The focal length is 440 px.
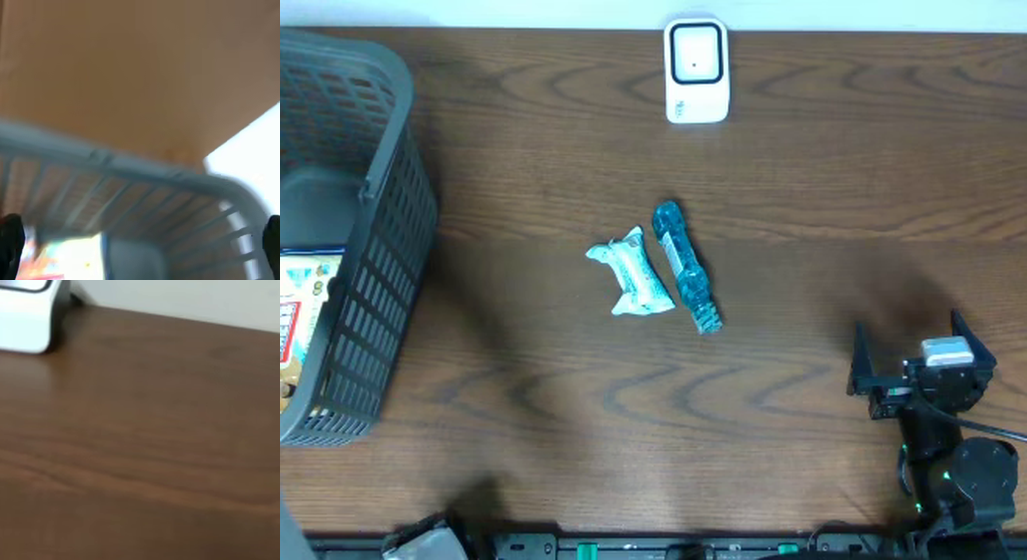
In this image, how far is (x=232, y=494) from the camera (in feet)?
1.090

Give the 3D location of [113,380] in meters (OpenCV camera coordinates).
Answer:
(-0.025, -0.041, 0.452)

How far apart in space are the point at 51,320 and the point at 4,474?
184mm

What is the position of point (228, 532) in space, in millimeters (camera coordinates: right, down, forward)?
(62, 78, 304)

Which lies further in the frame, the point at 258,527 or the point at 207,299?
the point at 207,299

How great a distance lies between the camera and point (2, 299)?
17.48 inches

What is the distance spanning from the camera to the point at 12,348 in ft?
1.547

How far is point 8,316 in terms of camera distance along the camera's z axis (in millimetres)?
450

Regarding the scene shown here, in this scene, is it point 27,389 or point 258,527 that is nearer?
point 258,527

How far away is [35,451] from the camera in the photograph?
0.361 m

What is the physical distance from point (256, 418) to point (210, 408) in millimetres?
45

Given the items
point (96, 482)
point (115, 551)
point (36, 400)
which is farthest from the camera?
point (36, 400)

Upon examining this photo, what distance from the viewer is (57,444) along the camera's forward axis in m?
0.368

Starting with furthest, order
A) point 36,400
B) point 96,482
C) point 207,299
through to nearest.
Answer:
point 207,299, point 36,400, point 96,482

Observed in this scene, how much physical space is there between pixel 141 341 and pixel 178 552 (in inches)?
11.79

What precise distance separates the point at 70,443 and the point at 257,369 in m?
0.240

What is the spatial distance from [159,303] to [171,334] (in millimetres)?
51

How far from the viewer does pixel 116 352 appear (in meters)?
0.503

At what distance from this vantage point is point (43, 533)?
298 mm

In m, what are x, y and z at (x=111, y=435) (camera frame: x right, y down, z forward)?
(-0.023, 0.013, 0.381)

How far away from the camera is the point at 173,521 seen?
310mm

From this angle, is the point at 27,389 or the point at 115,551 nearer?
the point at 115,551

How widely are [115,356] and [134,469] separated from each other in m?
0.183
